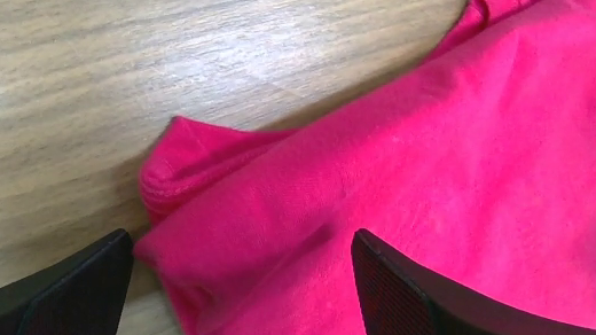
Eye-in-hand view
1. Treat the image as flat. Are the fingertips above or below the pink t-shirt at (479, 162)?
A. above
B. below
B. below
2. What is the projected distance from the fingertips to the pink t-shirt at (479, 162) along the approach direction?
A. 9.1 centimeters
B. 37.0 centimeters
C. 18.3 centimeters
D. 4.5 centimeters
D. 4.5 centimeters
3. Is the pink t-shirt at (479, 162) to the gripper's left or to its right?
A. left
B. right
B. right
